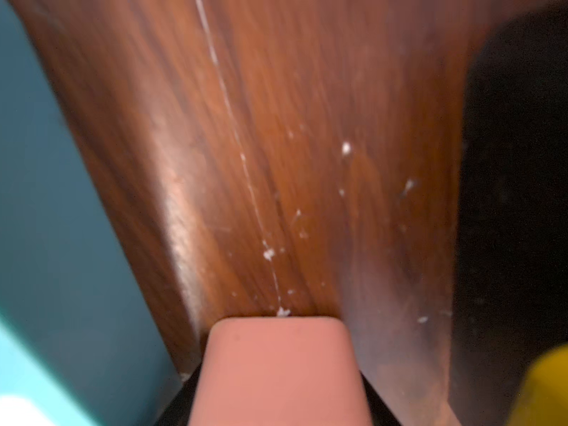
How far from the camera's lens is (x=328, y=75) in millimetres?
49

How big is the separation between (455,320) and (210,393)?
87 mm

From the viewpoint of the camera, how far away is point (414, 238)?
0.071m

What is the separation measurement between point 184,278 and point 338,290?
4.8 cm

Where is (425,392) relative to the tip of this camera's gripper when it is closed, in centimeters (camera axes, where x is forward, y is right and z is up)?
(2.4, 7.3, -3.1)

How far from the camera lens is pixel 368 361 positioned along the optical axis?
0.327ft

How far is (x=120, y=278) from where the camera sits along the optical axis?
6.0 centimetres

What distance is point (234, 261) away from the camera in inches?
2.67

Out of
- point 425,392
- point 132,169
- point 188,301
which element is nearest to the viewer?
point 132,169

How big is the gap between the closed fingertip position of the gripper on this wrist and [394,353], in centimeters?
5.0

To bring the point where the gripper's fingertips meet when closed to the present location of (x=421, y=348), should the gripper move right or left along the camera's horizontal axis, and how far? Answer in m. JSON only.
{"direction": "right", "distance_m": 0.061}

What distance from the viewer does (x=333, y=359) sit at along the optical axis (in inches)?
2.61

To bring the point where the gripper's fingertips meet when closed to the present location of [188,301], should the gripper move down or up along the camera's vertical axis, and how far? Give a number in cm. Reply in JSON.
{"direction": "up", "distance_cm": 2.6}

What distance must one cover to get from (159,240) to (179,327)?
0.033 metres

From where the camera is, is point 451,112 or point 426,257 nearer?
point 451,112

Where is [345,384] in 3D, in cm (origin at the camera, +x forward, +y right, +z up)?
(6.2, 1.6, -4.2)

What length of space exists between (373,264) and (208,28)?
2.73 inches

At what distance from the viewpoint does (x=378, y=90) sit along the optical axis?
51 mm

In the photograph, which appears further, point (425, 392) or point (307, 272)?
point (425, 392)

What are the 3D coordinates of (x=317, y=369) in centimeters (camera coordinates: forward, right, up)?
(6.4, 0.9, -3.9)

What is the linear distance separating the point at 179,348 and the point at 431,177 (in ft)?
0.308

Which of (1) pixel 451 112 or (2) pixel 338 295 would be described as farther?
(2) pixel 338 295

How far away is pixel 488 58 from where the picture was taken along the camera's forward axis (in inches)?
1.95

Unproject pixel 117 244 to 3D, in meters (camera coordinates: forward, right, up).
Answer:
(0.060, -0.043, -0.008)

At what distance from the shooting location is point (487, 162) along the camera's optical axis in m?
0.056

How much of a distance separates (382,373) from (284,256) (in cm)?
7.9

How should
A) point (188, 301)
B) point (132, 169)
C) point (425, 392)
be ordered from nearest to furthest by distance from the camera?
1. point (132, 169)
2. point (188, 301)
3. point (425, 392)
